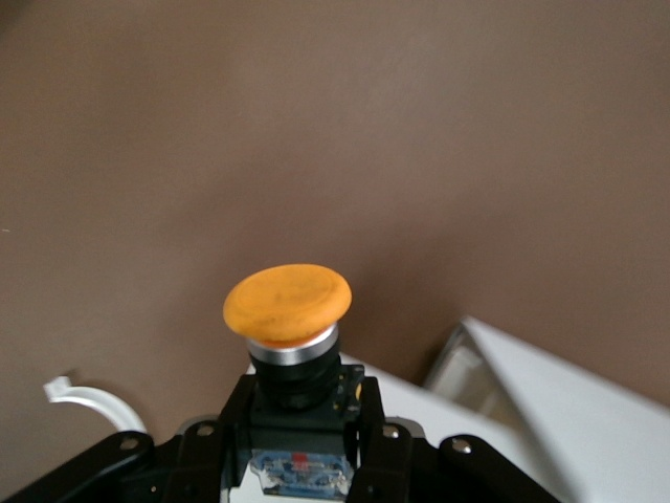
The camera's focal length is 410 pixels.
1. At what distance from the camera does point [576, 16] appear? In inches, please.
Its depth is about 15.5 in.
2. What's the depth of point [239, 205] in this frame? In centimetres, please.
The camera is 45.9 cm from point [239, 205].
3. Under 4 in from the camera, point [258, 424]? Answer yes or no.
No.
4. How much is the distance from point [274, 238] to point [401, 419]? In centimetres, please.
They're about 35.4 cm apart.
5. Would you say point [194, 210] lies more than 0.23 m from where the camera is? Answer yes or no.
Yes.
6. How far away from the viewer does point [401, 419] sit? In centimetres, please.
It's roughly 12.7 cm from the lens.
